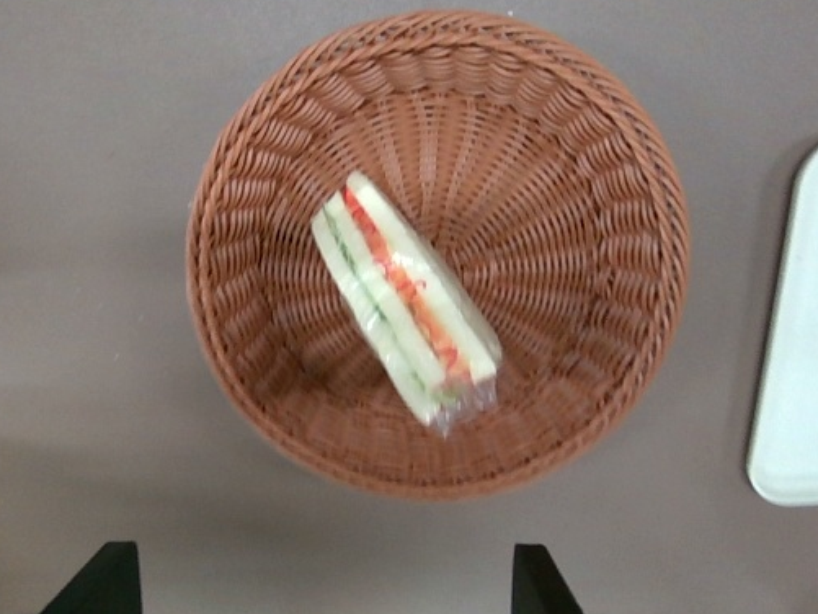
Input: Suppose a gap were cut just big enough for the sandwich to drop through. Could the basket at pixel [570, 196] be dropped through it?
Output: No
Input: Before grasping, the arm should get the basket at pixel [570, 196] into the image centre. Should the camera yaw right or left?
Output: Right
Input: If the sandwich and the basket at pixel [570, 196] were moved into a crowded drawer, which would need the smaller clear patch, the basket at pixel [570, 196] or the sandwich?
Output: The sandwich
